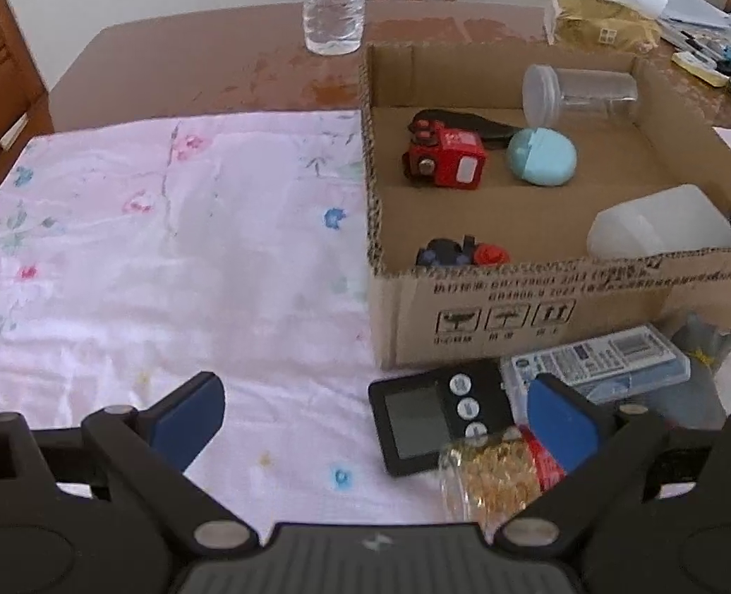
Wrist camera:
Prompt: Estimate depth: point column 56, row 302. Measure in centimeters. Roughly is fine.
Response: I'd say 29 centimeters.

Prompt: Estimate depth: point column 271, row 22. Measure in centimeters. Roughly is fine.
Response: I'd say 56 centimeters.

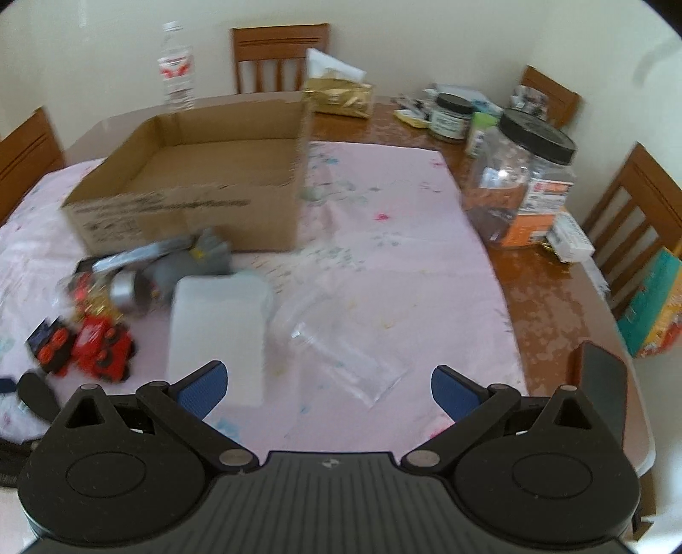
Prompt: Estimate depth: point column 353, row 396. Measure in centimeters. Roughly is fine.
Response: I'd say 22 centimeters.

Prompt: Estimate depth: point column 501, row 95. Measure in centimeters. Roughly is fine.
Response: I'd say 113 centimeters.

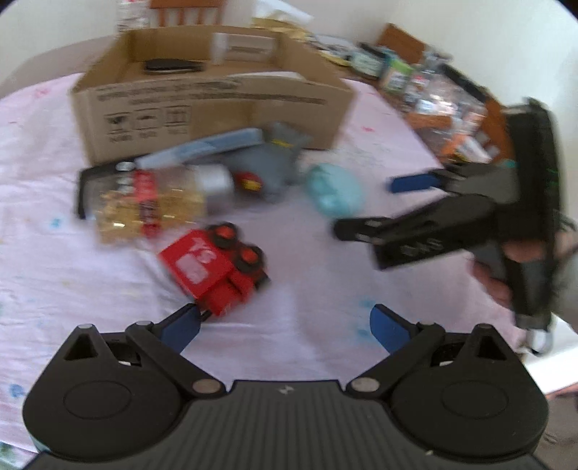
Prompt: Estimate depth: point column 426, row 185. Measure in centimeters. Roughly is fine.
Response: I'd say 24 centimeters.

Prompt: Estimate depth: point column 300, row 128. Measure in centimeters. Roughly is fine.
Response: I'd say 23 centimeters.

